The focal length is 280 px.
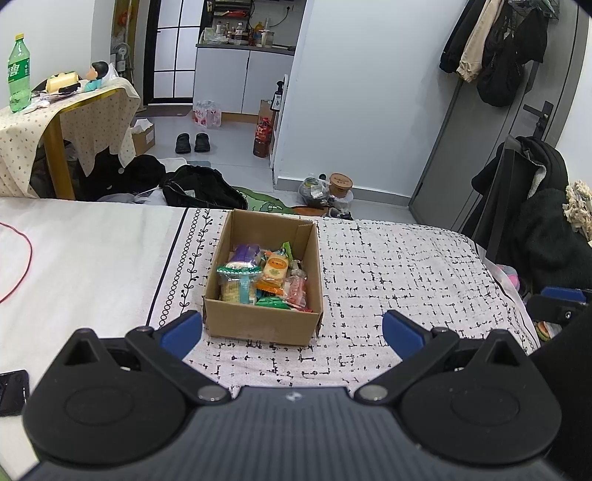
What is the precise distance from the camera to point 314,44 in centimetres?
110.8

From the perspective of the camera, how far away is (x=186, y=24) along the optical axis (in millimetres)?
2033

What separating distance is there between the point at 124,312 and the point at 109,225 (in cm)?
24.6

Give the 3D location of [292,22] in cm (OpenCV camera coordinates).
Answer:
(-0.6, -233.2, 215.6)

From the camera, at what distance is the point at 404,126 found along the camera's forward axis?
1422 mm

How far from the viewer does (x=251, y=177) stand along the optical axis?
5.540 ft

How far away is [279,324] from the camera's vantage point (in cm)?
35.8

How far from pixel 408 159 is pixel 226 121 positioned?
1711mm

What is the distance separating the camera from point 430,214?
1554mm

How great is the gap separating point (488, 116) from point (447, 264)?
104.1 centimetres

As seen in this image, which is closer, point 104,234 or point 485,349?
point 485,349

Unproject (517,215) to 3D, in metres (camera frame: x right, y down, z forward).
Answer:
(0.621, -0.088, 0.573)

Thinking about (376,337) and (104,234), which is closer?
(376,337)

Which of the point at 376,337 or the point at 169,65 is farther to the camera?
the point at 169,65

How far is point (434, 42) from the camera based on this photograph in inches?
40.68

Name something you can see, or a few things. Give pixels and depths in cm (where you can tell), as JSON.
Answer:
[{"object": "dark phone", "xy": [13, 389]}, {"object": "red-tinted wrapper", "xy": [297, 291], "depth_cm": 41.7}, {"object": "bed", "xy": [400, 266], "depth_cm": 58.3}, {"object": "cardboard box", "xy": [259, 324], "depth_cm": 35.9}, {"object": "plain white sheet", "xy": [93, 252], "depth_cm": 45.6}, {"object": "cloth-covered counter", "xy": [70, 115]}]

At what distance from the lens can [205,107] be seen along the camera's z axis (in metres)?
2.119

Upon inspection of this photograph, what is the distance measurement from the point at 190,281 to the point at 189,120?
2.431 m
